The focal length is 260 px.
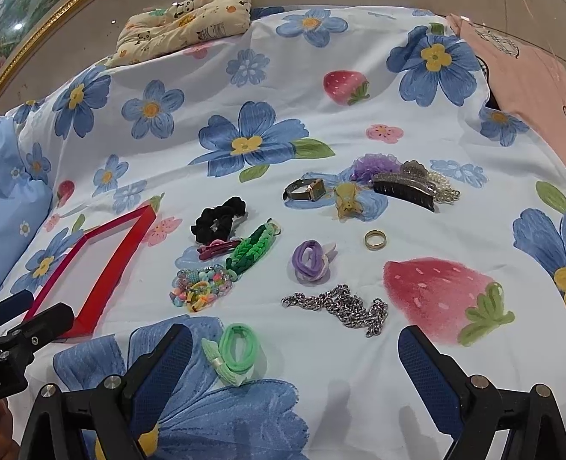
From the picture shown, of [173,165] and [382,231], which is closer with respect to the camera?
[382,231]

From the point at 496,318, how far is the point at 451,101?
0.531 metres

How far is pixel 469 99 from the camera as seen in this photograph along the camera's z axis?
420 mm

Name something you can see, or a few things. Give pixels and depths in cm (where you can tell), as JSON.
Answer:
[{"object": "watch", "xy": [307, 189], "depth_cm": 36.0}, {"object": "bead bracelet", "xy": [200, 286]}, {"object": "shallow red tray", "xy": [103, 288], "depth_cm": 28.0}, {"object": "green braided band", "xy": [252, 250]}, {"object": "black scrunchie", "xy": [219, 219], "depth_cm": 34.0}, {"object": "silver chain", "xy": [339, 305]}]

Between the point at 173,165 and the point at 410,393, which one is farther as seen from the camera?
the point at 173,165

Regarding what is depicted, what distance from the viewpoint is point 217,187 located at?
0.460 m

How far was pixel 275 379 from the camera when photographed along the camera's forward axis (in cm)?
15.7

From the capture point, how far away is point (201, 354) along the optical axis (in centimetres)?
17.9

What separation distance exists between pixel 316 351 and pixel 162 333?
0.127m

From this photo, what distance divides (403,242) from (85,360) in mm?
342

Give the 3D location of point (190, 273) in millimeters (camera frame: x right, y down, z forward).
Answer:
(-107, 48, 288)

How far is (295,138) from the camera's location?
553 millimetres

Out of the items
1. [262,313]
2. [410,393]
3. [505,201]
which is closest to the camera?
[410,393]

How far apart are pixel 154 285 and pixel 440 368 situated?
0.999 ft

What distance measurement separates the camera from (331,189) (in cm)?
37.5

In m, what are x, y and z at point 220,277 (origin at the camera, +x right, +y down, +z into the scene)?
(-0.067, 0.049, 0.271)

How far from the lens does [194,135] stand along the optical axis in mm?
619

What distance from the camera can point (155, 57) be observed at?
554 millimetres
